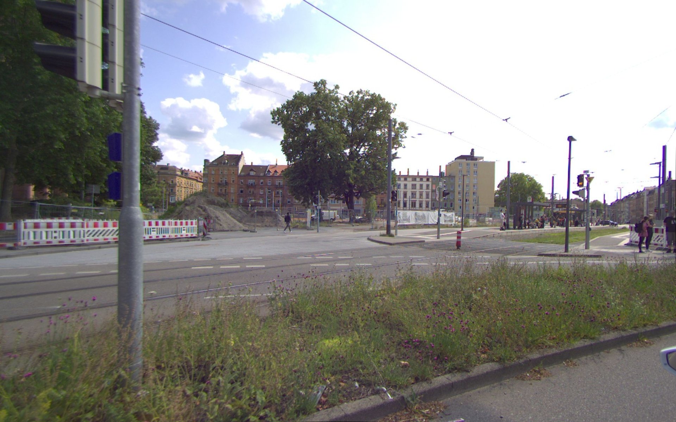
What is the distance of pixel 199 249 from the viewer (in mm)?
13040

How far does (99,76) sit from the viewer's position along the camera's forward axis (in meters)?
2.52

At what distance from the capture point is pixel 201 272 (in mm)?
7888

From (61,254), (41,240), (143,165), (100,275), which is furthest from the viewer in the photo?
(143,165)

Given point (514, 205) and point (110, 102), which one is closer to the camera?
point (110, 102)

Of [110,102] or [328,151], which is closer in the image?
[110,102]

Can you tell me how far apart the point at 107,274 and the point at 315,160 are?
4627 centimetres

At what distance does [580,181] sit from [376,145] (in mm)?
37124

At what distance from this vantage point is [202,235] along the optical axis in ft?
68.9

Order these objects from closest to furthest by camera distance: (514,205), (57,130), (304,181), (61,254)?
(61,254), (57,130), (514,205), (304,181)

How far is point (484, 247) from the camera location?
610 inches

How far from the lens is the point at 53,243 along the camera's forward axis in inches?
579

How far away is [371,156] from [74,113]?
3539cm

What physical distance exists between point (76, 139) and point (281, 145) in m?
32.0

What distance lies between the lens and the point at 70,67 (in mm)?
2198

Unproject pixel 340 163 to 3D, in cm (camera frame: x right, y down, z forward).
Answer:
(5, -720, 5176)

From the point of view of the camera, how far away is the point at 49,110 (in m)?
22.0

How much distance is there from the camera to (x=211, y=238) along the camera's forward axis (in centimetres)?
1897

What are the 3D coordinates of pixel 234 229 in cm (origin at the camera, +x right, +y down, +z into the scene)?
(-855, 119, 2790)

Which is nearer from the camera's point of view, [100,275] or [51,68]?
[51,68]

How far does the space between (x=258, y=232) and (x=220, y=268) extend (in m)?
16.7

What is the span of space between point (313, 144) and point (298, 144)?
525cm

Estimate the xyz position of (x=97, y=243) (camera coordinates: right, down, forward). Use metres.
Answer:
(-10.45, 1.25, 14.88)
